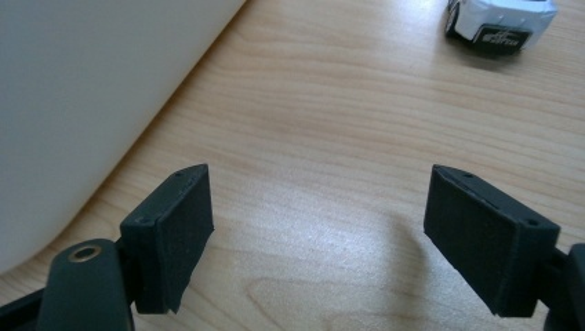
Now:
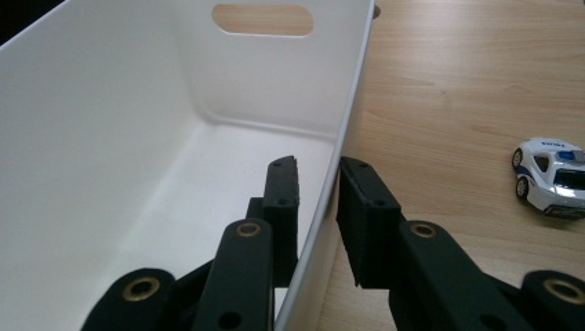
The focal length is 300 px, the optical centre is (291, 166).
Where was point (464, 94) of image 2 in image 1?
out of view
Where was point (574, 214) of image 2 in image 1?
[510, 40]
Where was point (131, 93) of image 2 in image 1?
out of view
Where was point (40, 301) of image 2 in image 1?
out of view
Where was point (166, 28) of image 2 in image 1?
out of view
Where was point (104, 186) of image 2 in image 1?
out of view
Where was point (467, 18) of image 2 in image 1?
out of view
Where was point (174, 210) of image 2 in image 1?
out of view
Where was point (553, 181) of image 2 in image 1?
out of view
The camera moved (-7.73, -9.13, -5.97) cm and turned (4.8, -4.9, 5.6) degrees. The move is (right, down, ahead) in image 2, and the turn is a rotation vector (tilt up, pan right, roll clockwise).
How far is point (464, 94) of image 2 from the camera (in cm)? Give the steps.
In image 1: out of view, so can't triangulate
Depth ≈ 29.2 cm
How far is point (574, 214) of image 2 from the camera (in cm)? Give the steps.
In image 1: (510, 40)
Lens distortion: small
Corrected for the turn = (510, 40) rotated by (-4.8, 4.9, -5.6) degrees = (530, 39)
Parallax in y = 39 - 214 = -175 px
Pixels from centre = 39 - 166 = -127 px
Depth = (focal length · move down - pixels from centre · move ahead) / parallax = (300 · (-9.13) - (-127) · (-5.97)) / (-175) = (-2739 - 758.19) / (-175) = -3497.19 / (-175) = 20.0 cm
